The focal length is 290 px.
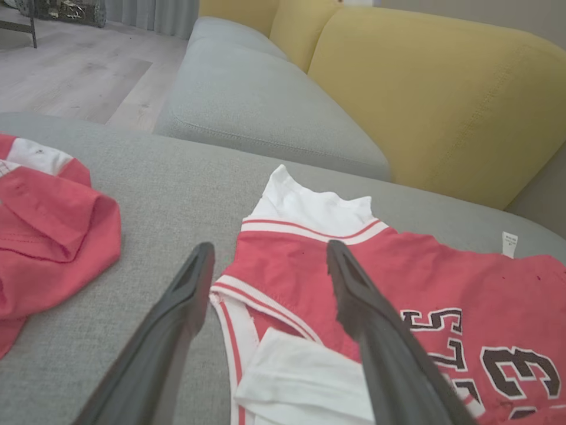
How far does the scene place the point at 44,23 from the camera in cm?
213.6

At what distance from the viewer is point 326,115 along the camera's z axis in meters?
0.78

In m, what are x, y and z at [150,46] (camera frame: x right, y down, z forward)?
(-1.123, -1.408, 2.421)

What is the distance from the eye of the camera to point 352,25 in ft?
3.79

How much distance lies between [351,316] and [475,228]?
453 millimetres

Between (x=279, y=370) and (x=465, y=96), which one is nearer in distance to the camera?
(x=279, y=370)

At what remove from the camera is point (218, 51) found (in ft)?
3.60

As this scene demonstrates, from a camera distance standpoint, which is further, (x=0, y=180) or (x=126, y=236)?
(x=126, y=236)

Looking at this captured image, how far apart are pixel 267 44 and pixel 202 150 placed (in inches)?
68.94

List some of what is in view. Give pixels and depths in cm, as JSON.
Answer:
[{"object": "jersey", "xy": [450, 277], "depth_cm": 29.5}]

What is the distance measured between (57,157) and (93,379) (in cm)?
17.1

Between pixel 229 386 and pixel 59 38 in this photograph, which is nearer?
pixel 229 386

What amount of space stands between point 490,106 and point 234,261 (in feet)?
2.10

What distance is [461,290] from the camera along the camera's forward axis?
276 mm

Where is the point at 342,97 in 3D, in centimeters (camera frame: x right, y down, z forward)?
(22.4, -43.5, 112.3)

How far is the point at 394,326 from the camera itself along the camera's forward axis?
2.73 inches

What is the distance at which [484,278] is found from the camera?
31.4cm

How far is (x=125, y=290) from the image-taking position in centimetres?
18.9
